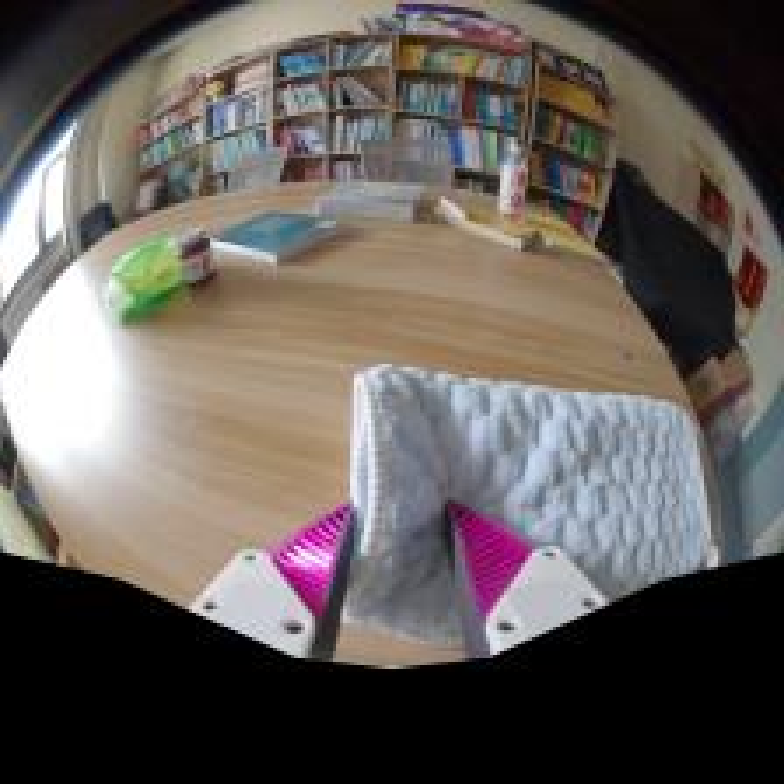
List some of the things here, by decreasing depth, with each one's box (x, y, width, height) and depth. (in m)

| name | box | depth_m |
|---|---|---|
| gray chair | [228, 147, 59, 45] | 1.505 |
| wooden bookshelf | [528, 63, 92, 179] | 1.478 |
| yellow book | [578, 172, 17, 31] | 1.330 |
| gray chair | [360, 136, 95, 50] | 1.130 |
| yellow book | [434, 196, 172, 70] | 0.580 |
| gray book | [315, 182, 109, 38] | 0.548 |
| white bottle | [497, 136, 31, 84] | 0.515 |
| teal book | [214, 210, 132, 52] | 0.469 |
| dark brown jar | [175, 228, 42, 59] | 0.333 |

